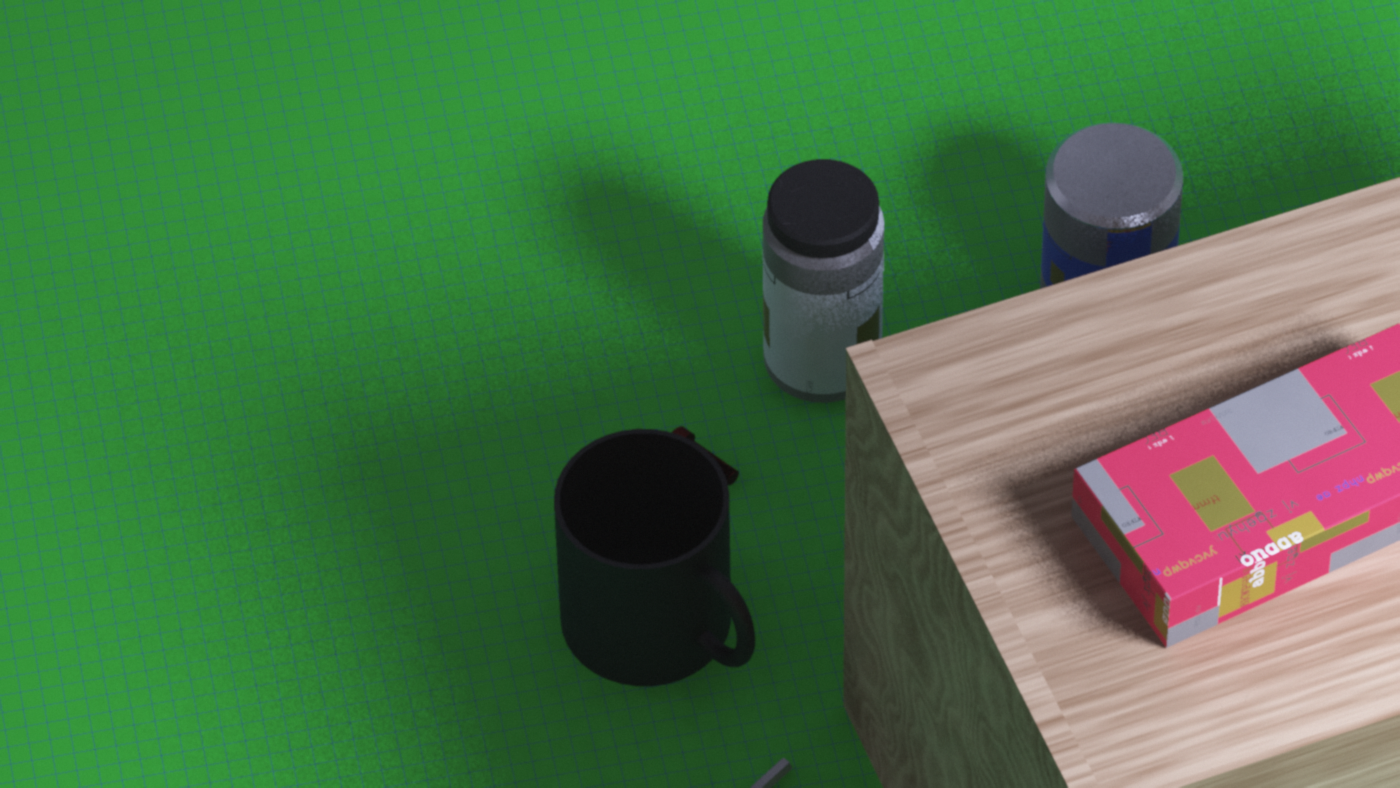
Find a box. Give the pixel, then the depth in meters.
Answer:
(1252, 491), 2.876 meters

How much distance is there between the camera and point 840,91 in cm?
347.9

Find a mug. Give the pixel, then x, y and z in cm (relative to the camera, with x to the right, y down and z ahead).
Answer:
[647, 560], at (-2.8, 8.9, 327.5)

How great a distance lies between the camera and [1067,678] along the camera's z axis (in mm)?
2859

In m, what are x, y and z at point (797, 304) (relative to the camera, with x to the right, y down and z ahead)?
(0.052, -0.048, 3.273)

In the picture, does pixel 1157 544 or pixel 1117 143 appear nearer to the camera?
pixel 1157 544

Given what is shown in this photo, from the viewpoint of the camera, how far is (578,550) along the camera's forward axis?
3.156 m

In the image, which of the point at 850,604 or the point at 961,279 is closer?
the point at 850,604

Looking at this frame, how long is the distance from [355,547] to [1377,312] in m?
0.607

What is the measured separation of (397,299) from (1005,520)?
0.580 metres

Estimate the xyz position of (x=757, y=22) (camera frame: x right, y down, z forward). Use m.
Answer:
(0.033, -0.213, 3.512)

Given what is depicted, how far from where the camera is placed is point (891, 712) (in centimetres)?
311.9

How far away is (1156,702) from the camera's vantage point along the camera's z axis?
9.352ft

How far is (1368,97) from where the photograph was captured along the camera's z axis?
3471 mm

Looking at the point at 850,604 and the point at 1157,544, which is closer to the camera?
the point at 1157,544

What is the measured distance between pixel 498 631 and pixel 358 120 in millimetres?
366

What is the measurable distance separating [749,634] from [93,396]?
420mm

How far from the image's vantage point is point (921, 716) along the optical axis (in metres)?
3.059

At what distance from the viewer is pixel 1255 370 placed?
9.741 ft
